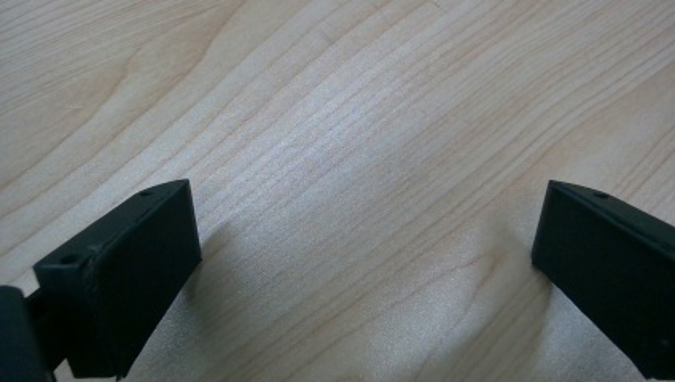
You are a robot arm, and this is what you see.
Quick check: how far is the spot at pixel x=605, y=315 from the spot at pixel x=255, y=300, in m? approx. 0.079m
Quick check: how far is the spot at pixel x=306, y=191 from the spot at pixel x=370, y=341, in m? approx. 0.045m
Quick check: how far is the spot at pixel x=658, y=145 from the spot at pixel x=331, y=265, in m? approx. 0.112m
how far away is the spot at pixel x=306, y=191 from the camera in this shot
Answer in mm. approx. 104mm
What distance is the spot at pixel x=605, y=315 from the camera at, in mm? approx. 68mm
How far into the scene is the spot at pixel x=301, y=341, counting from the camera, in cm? approx. 8.8cm
